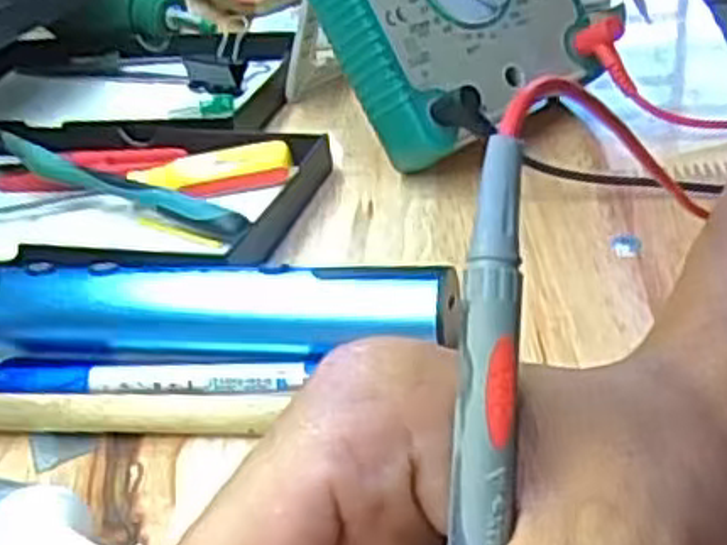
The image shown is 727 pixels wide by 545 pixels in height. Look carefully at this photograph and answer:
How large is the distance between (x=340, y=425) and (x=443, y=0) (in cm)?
27.3

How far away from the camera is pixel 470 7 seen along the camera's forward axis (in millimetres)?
413

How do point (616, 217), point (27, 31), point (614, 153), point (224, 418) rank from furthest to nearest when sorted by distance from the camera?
point (27, 31)
point (614, 153)
point (616, 217)
point (224, 418)

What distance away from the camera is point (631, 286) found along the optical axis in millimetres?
344

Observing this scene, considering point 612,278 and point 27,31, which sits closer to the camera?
point 612,278

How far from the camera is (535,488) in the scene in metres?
0.170

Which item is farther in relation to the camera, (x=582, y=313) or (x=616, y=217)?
(x=616, y=217)

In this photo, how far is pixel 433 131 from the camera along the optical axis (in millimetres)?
397

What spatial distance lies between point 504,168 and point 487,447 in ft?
0.149

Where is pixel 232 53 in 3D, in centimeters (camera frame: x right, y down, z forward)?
(-6.5, -11.0, 54.1)

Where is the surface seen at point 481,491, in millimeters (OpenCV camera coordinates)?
(19, 34, 166)

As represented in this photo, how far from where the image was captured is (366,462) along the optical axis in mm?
170

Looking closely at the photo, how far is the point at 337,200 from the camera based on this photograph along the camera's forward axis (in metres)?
0.420

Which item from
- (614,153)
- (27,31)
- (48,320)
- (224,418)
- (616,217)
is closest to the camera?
(224,418)

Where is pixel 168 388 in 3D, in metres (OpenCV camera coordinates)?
(-0.058, 0.035, 0.323)

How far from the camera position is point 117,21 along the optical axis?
1.835ft

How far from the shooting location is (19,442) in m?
0.323

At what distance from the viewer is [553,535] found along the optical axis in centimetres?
16.0

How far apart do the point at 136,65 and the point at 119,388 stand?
0.271 m

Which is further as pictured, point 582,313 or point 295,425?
point 582,313

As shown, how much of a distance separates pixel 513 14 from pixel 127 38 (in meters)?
0.232

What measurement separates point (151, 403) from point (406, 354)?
0.155 m
